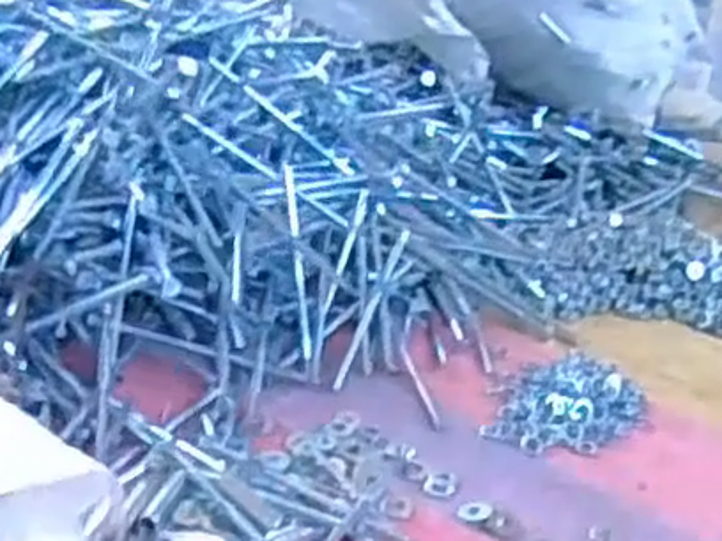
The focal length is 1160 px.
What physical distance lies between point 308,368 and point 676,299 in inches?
11.47

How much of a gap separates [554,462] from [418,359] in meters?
0.129

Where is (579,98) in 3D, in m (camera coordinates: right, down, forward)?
(0.207, -0.164, 1.084)

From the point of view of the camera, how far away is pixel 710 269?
2.876ft

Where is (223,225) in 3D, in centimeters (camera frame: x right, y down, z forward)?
(-9.2, -3.1, 79.3)

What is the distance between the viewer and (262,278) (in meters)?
0.799

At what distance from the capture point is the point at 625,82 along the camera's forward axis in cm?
107.2

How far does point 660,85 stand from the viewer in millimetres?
1080

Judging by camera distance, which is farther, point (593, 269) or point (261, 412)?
point (593, 269)

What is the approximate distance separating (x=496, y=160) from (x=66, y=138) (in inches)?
14.90

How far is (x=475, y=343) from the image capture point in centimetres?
80.5

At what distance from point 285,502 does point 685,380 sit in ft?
1.004

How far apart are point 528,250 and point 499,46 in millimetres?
284

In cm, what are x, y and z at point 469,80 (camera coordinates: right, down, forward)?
(10.4, -18.2, 110.2)

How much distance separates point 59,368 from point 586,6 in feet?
2.021

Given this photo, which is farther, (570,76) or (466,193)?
(570,76)

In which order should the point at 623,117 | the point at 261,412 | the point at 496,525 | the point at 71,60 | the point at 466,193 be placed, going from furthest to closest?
1. the point at 623,117
2. the point at 466,193
3. the point at 71,60
4. the point at 261,412
5. the point at 496,525

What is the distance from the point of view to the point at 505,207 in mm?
969

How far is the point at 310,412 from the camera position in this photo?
0.733 meters

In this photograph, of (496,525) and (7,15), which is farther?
(7,15)

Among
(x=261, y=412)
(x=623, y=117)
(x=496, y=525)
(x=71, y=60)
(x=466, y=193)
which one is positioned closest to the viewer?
(x=496, y=525)

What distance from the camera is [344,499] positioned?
650mm

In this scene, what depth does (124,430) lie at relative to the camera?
700mm
